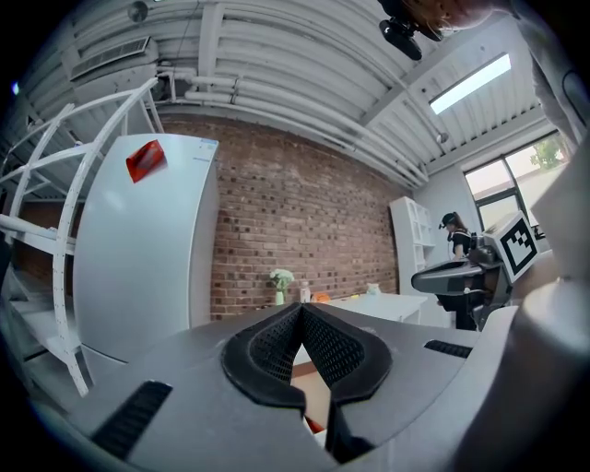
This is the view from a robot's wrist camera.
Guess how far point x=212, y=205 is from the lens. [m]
Close to 0.638 m.
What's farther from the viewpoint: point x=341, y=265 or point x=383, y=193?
Point x=383, y=193 is deeper.
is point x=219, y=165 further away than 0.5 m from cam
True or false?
true
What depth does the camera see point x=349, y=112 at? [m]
Roughly 1.362 m.
